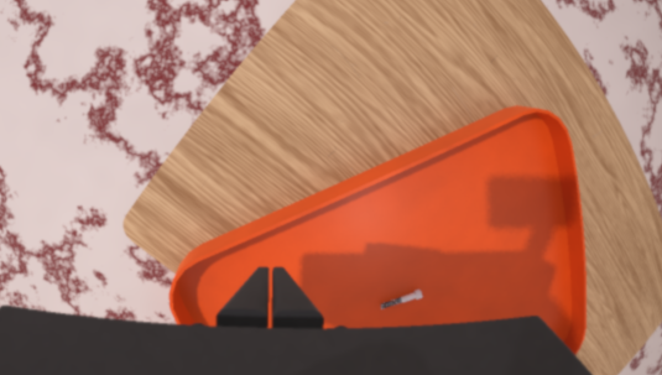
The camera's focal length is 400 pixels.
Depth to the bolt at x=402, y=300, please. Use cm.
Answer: That's 25.1cm.
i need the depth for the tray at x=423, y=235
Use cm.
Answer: Depth: 24.7cm.
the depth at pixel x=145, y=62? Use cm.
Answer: Its depth is about 19.9cm.
